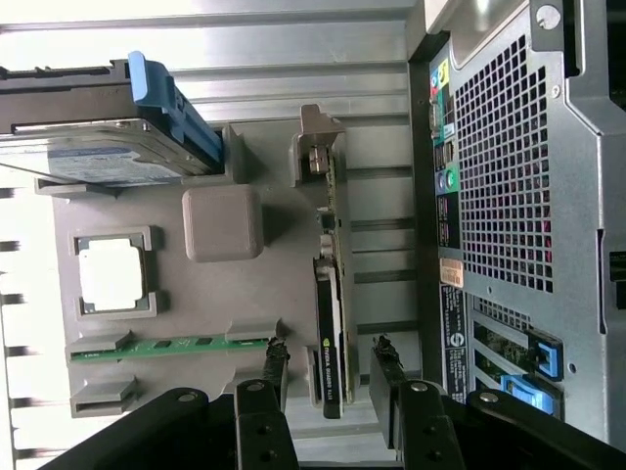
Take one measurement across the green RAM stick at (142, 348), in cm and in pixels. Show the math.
Real size ≈ 12.9 cm
Endpoints: (70, 354), (258, 339)
Size in pixels = √((258 − 70)² + (354 − 339)²) = 189 px
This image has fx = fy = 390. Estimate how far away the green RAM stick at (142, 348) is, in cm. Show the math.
Depth = focal length × real size / size in pixels = 390 × 12.9 / 189 = 26.6 cm
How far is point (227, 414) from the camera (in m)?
0.100
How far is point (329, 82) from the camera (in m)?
0.291
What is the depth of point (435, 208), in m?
0.277
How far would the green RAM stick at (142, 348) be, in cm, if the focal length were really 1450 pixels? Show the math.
Depth = focal length × real size / size in pixels = 1450 × 12.9 / 189 = 99.0 cm
